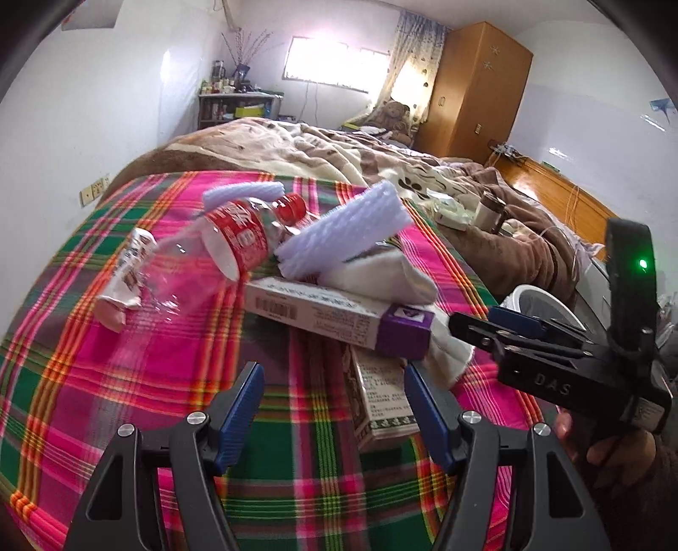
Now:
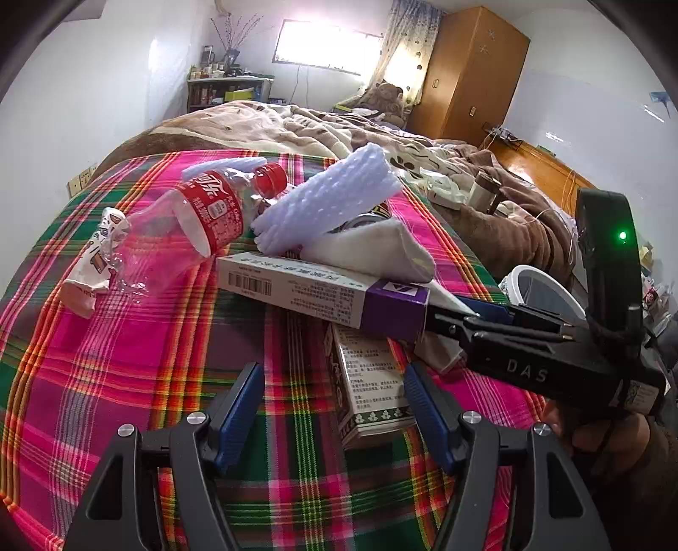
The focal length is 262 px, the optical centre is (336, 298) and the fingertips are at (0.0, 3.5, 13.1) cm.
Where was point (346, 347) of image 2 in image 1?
[362, 365]
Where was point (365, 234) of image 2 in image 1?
[374, 264]
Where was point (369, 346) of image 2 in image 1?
[382, 363]
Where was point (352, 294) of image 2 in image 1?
[368, 320]
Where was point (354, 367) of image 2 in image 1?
[370, 381]
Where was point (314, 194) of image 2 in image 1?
[334, 226]
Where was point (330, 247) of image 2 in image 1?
[345, 274]
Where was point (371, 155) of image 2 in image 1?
[385, 192]
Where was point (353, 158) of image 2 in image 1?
[369, 194]
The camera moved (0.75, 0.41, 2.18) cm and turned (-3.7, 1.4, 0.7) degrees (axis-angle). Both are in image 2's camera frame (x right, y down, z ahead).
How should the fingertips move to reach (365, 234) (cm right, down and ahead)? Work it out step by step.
Same point in image 1: (374, 264)
Lens distortion: too large to triangulate
Depth: about 14.2 cm
Right of the camera = (x - centre x) * depth / focal length = (365 - 336) * 14.2 / 262 = 1.6 cm
Down from the camera = (y - centre y) * depth / focal length = (234 - 298) * 14.2 / 262 = -3.5 cm
From the fingertips = (right, down, depth) - fingertips = (1.6, -3.5, 14.2) - (0.0, 3.5, 13.1) = (1.6, -7.0, 1.1) cm
Would the fingertips close on that exact spot? no
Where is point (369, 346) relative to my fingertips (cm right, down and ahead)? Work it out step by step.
Same point in image 1: (382, 363)
Lens distortion: small
Corrected for the turn = (382, 363) rotated by (3.7, -1.4, -0.7) degrees = (376, 345)
Shift in x = 376 - 369 = 7 px, too small to triangulate
Depth: about 13.5 cm
Right of the camera = (x - centre x) * depth / focal length = (369 - 336) * 13.5 / 262 = 1.7 cm
Down from the camera = (y - centre y) * depth / focal length = (346 - 298) * 13.5 / 262 = 2.5 cm
From the fingertips = (right, down, depth) - fingertips = (1.7, 2.5, 13.5) - (0.0, 3.5, 13.1) = (1.7, -1.0, 0.4) cm
Would the fingertips close on that exact spot? maybe
